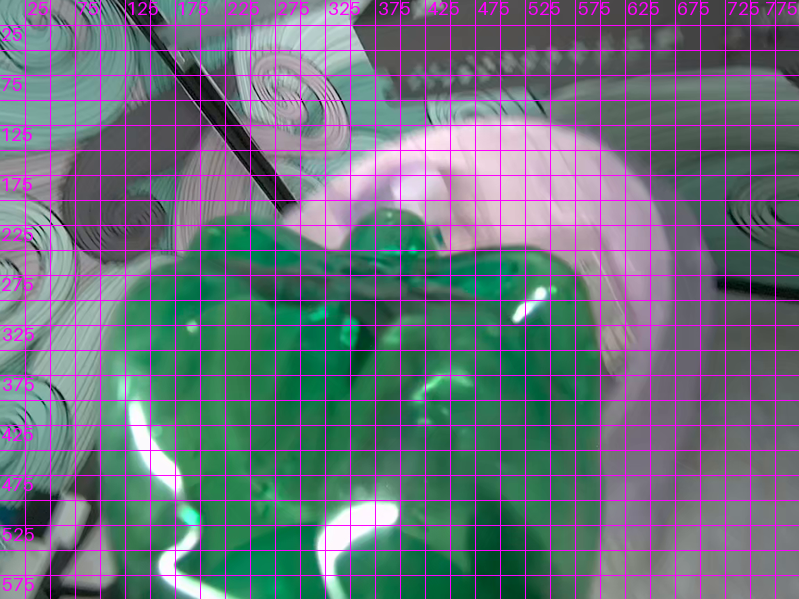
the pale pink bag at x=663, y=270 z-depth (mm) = 204
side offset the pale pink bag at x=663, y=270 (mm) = right by 143
